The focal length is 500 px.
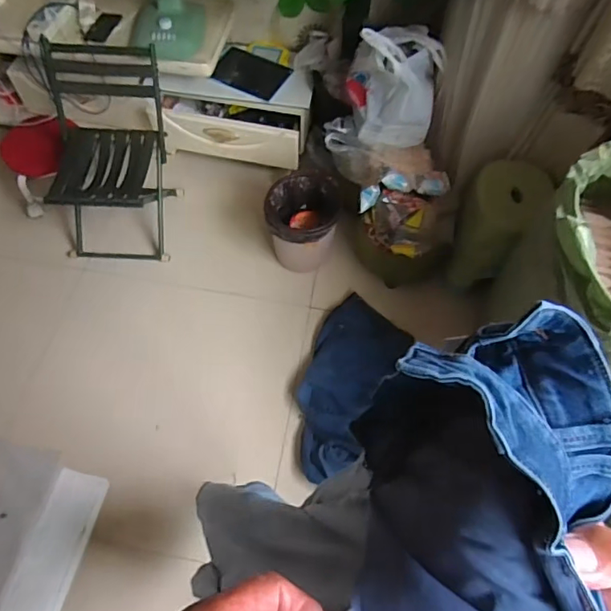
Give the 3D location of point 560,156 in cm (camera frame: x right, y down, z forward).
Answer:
(72.4, -42.4, 142.0)

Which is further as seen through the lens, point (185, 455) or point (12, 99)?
point (12, 99)

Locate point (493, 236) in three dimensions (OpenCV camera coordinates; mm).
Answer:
(605, -223, 1612)

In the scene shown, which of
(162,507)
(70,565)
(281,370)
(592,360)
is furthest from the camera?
(281,370)

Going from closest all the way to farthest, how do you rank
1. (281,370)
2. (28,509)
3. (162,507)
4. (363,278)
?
(28,509)
(162,507)
(281,370)
(363,278)

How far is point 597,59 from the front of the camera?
1.171 metres

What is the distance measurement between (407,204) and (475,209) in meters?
0.251

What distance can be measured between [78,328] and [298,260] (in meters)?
0.788

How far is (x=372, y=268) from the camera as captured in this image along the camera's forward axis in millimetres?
1772

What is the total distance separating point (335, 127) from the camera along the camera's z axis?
5.289 ft

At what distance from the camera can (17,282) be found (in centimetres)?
165.9

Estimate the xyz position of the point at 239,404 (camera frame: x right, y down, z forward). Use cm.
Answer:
(-20.4, 30.4, 153.3)

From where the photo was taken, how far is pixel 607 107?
1296 millimetres

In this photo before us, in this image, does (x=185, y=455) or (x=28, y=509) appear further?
(x=185, y=455)

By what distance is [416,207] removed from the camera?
1.537m

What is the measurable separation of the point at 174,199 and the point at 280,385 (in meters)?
0.858

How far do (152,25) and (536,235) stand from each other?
4.561 ft

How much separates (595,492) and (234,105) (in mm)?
1889

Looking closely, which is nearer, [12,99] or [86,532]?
[86,532]

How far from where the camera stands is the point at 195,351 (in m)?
1.648

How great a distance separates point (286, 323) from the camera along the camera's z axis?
170.6 cm

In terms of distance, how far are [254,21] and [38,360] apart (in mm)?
1468

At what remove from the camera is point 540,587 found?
0.248 metres
